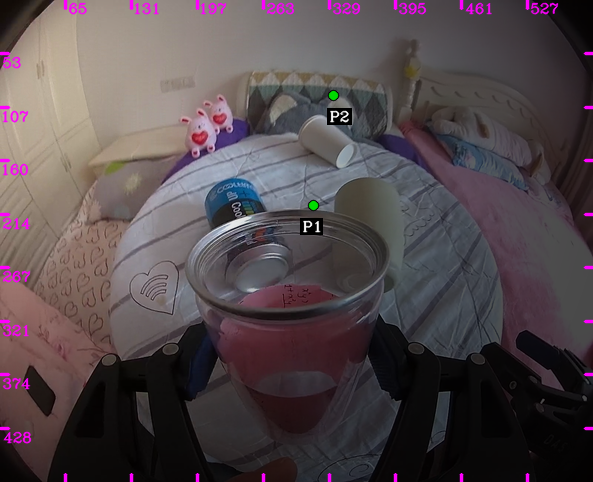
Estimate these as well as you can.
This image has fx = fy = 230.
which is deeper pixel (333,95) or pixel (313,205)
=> pixel (333,95)
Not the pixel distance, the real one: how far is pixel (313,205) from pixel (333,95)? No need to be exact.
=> 83 centimetres
